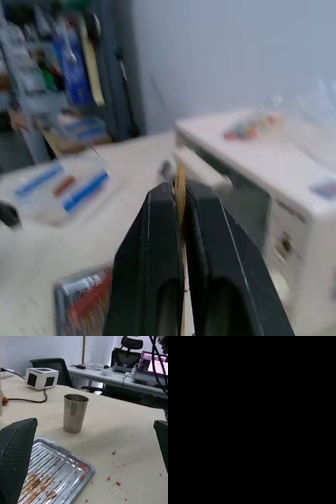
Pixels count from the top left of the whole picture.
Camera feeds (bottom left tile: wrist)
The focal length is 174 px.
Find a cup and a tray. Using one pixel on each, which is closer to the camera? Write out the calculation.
Cup: at (74, 412), depth: about 41.0 cm
Tray: at (57, 473), depth: about 28.8 cm
Comparison: 28.8 < 41.0
Closer: tray
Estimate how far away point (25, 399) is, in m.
0.57
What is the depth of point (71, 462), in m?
0.32
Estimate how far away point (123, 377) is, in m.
1.37
